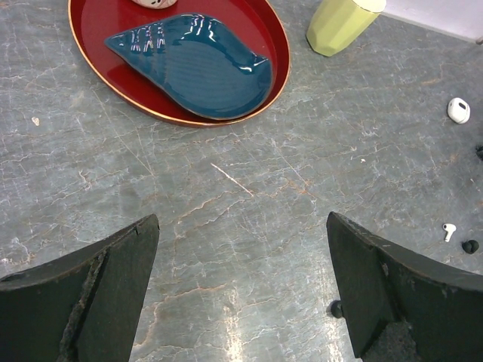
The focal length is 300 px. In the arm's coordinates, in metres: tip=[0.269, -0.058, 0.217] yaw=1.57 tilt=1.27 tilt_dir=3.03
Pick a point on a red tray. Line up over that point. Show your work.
Red tray: pixel (96, 19)
Where the gripper would land: (181, 261)
Offset right in the image ≈ -0.137 m
Offset up in the image ≈ 0.299 m
Image right, in the arm's axes = (cos(yaw), sin(yaw)) = (cos(1.57), sin(1.57)) = (0.001, 1.000)
Image up, in the arm's axes = (-sin(yaw), cos(yaw)) = (-1.000, 0.001)
Move = offset right × image right + offset up × image up = -0.137 × (0.001, 1.000) + 0.299 × (-1.000, 0.001) = (-0.299, -0.137) m
New position = tip + move = (0.269, -0.058) + (-0.299, -0.137) = (-0.030, -0.195) m
Distance to move = √((-0.299)² + (-0.137)²) = 0.329 m
Lined up already (within 0.02 m)? 0.329 ≥ 0.02, so no
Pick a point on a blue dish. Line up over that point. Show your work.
Blue dish: pixel (189, 53)
Where the gripper would land: (181, 261)
Offset right in the image ≈ -0.016 m (measured parallel to the ground, though from here the point appears right of the landing spot)
Offset up in the image ≈ 0.271 m
Image right, in the arm's axes = (cos(yaw), sin(yaw)) = (cos(1.57), sin(1.57)) = (0.001, 1.000)
Image up, in the arm's axes = (-sin(yaw), cos(yaw)) = (-1.000, 0.001)
Move = offset right × image right + offset up × image up = -0.016 × (0.001, 1.000) + 0.271 × (-1.000, 0.001) = (-0.271, -0.016) m
New position = tip + move = (0.269, -0.058) + (-0.271, -0.016) = (-0.002, -0.074) m
Distance to move = √((-0.271)² + (-0.016)²) = 0.271 m
Lined up already (within 0.02 m)? 0.271 ≥ 0.02, so no
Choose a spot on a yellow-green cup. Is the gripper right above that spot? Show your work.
Yellow-green cup: pixel (339, 20)
Where the gripper would land: (181, 261)
Offset right in the image ≈ 0.197 m
Offset up in the image ≈ 0.352 m
Image right, in the arm's axes = (cos(yaw), sin(yaw)) = (cos(1.57), sin(1.57)) = (0.001, 1.000)
Image up, in the arm's axes = (-sin(yaw), cos(yaw)) = (-1.000, 0.001)
Move = offset right × image right + offset up × image up = 0.197 × (0.001, 1.000) + 0.352 × (-1.000, 0.001) = (-0.352, 0.197) m
New position = tip + move = (0.269, -0.058) + (-0.352, 0.197) = (-0.083, 0.139) m
Distance to move = √((-0.352)² + 0.197²) = 0.403 m
Lined up (within 0.02 m)? 0.403 ≥ 0.02, so no
